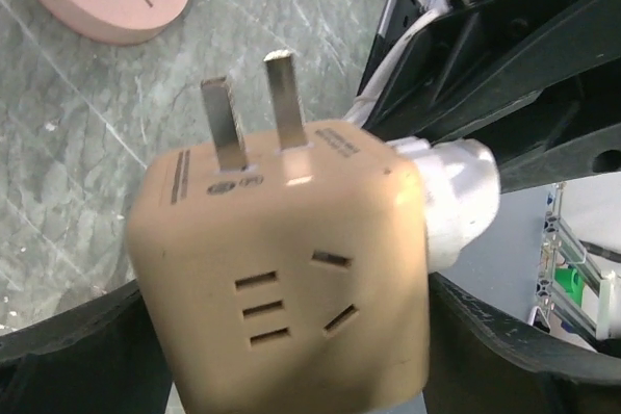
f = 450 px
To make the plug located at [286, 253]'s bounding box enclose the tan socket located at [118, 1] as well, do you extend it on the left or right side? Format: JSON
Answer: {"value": "left"}
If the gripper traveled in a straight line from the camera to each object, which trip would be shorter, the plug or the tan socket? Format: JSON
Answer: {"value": "the plug"}
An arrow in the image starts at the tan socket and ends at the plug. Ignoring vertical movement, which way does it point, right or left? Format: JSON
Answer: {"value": "right"}
